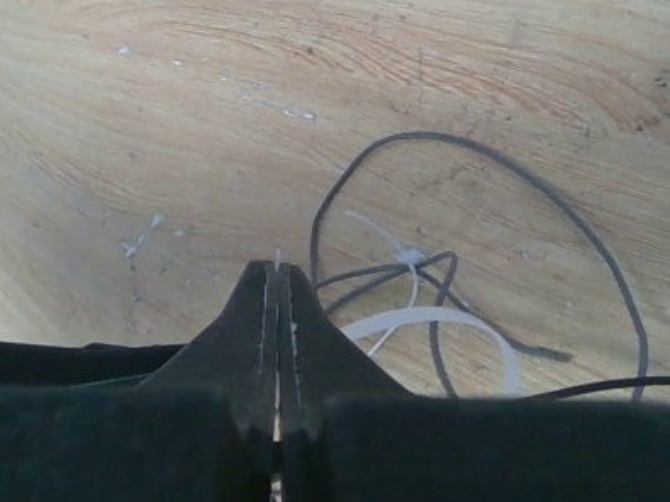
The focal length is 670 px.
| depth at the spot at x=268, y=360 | 91 millimeters. |
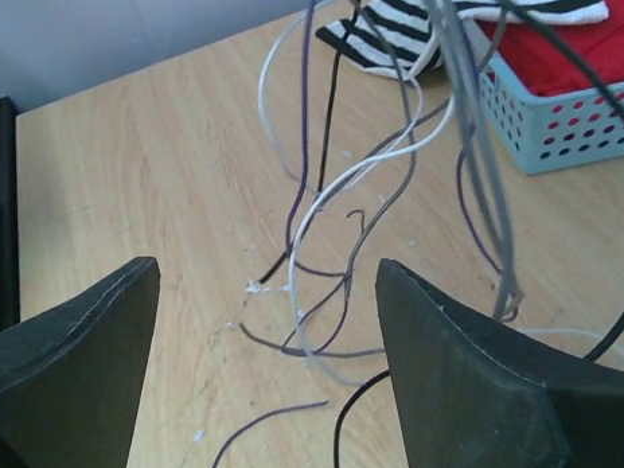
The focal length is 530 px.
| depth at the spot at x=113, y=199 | 492 millimeters. |
